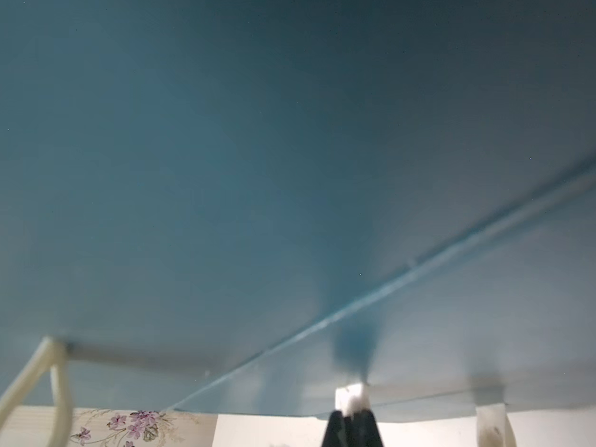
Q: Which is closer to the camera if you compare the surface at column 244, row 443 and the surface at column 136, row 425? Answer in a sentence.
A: The surface at column 244, row 443 is closer to the camera.
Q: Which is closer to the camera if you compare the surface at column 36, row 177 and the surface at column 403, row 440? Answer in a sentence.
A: The surface at column 36, row 177 is closer to the camera.
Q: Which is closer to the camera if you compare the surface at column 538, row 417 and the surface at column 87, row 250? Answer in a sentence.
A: The surface at column 87, row 250 is closer to the camera.
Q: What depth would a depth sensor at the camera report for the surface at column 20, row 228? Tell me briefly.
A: Roughly 4.7 centimeters.
